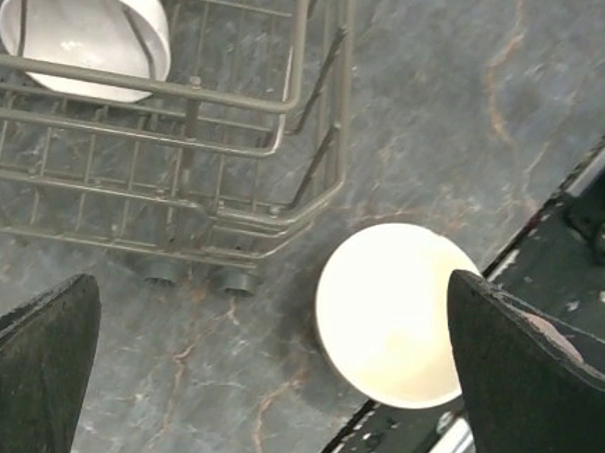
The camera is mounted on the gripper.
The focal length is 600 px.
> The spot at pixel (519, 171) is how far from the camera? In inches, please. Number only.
20.2
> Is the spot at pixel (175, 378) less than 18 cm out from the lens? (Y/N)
N.
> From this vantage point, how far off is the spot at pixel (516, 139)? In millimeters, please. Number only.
523
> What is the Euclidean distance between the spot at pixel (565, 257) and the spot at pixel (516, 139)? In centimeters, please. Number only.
10.9
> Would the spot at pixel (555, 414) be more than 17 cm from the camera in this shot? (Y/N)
N.
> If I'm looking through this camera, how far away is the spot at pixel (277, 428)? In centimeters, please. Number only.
40.4
